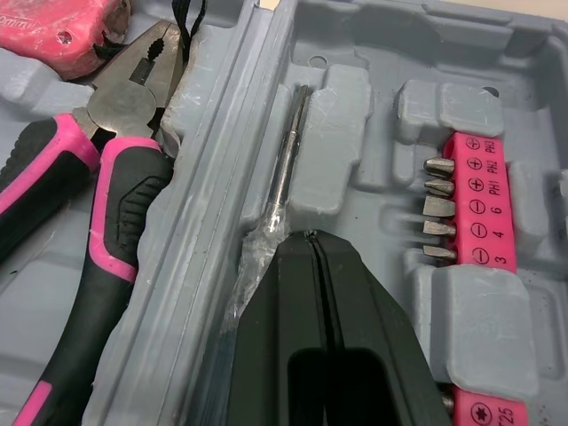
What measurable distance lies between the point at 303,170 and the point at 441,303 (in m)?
0.05

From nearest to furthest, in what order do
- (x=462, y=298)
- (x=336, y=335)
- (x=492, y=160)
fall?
(x=336, y=335)
(x=462, y=298)
(x=492, y=160)

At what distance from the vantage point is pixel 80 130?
0.10 m

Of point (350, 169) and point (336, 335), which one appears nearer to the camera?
point (336, 335)

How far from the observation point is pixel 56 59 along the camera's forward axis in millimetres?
120

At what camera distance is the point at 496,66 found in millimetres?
139

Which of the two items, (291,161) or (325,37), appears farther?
(325,37)

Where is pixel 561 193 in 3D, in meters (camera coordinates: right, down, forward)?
(0.085, -0.006, 0.105)

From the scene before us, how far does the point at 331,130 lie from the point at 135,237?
0.07m

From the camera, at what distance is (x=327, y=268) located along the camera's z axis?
0.08 meters

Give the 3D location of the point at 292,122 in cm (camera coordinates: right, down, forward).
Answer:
(0.3, -3.1, 11.7)

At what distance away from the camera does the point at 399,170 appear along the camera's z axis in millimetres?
112

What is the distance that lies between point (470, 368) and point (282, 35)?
0.395ft

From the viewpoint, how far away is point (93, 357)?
8.3cm

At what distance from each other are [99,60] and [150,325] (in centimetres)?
10.3

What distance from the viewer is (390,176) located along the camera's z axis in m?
0.11

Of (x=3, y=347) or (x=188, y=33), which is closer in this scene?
(x=3, y=347)

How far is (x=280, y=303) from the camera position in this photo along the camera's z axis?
6.8 cm

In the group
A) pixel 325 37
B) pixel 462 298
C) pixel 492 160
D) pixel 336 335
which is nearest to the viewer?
pixel 336 335

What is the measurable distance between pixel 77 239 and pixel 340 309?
0.08 meters

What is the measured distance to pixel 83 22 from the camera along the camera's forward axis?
0.405 feet

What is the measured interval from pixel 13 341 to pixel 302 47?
14.0cm

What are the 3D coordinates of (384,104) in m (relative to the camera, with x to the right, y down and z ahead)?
(0.038, -0.041, 0.130)
